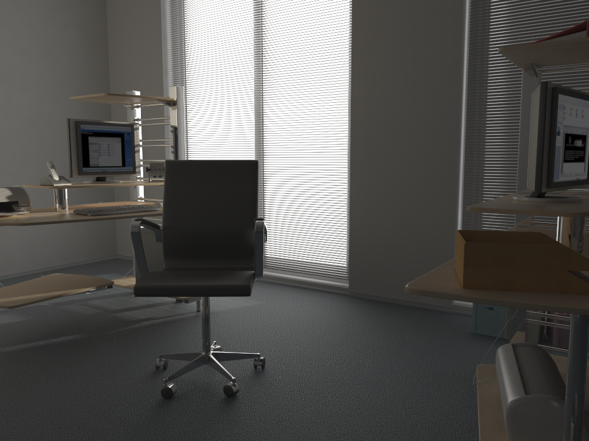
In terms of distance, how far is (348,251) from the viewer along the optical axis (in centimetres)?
400

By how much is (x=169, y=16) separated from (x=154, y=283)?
350 cm

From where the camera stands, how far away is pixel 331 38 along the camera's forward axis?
12.8ft

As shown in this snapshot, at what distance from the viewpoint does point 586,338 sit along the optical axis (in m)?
1.18

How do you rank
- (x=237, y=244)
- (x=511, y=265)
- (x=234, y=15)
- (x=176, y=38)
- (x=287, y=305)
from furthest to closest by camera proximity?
(x=176, y=38)
(x=234, y=15)
(x=287, y=305)
(x=237, y=244)
(x=511, y=265)

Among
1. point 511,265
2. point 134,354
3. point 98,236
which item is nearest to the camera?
point 511,265

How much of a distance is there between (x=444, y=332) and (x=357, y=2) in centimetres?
237

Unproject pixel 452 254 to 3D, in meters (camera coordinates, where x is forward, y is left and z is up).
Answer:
(3.48, -1.08, -0.23)

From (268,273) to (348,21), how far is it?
7.13 ft

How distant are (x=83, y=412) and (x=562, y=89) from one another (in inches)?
88.0

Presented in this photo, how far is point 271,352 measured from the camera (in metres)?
2.78

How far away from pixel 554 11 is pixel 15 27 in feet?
14.0

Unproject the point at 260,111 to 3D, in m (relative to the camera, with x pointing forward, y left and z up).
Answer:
(4.45, 0.30, 0.95)

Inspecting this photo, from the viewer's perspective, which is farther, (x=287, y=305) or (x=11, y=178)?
(x=11, y=178)

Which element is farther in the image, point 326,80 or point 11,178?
point 11,178

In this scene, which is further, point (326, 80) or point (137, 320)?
point (326, 80)

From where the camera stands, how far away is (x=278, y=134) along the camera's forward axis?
173 inches

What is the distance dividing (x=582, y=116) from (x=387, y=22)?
6.36ft

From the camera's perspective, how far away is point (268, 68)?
14.0 feet

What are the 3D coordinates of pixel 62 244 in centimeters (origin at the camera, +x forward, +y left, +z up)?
(496, 226, -24)

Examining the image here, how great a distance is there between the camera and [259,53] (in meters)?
4.39

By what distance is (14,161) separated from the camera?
452 centimetres

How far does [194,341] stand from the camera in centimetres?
295
